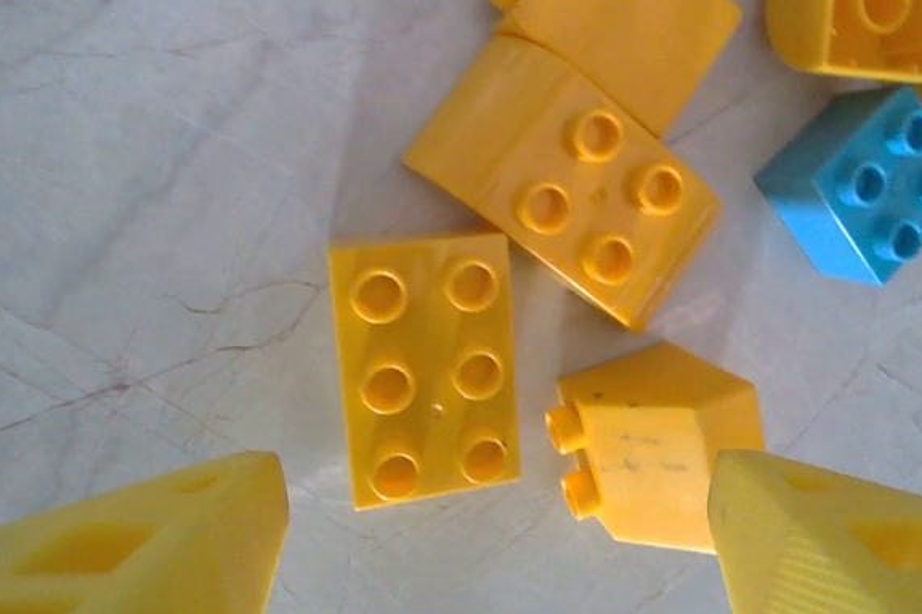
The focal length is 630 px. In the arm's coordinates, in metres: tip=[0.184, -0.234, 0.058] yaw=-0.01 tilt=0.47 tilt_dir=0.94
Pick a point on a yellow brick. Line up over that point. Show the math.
Yellow brick: at (422, 307)
Going straight down, the gripper lands at: (463, 432)
Error right in the image ≈ -0.007 m
Error up in the image ≈ 0.024 m
Image right, in the arm's axes = (cos(yaw), sin(yaw)) = (cos(-0.01), sin(-0.01)) = (1.000, -0.010)
Image up, in the arm's axes = (-sin(yaw), cos(yaw)) = (0.010, 1.000)
Move = error right × image right + error up × image up = -0.007 × (1.000, -0.010) + 0.024 × (0.010, 1.000) = (-0.007, 0.024) m
New position = tip + move = (0.184, -0.234) + (-0.007, 0.024) = (0.177, -0.210) m
Length of the move = √((-0.007)² + 0.024²) = 0.025 m
Lined up before the move (within 0.02 m)? 0.025 ≥ 0.02, so no
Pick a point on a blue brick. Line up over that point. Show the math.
Blue brick: at (863, 186)
Going straight down, the gripper lands at: (463, 432)
Error right in the image ≈ 0.086 m
Error up in the image ≈ 0.044 m
Image right, in the arm's axes = (cos(yaw), sin(yaw)) = (cos(-0.01), sin(-0.01)) = (1.000, -0.010)
Image up, in the arm's axes = (-sin(yaw), cos(yaw)) = (0.010, 1.000)
Move = error right × image right + error up × image up = 0.086 × (1.000, -0.010) + 0.044 × (0.010, 1.000) = (0.086, 0.043) m
New position = tip + move = (0.184, -0.234) + (0.086, 0.043) = (0.270, -0.191) m
Length of the move = √(0.086² + 0.043²) = 0.096 m
Lined up before the move (within 0.02 m)? 0.096 ≥ 0.02, so no
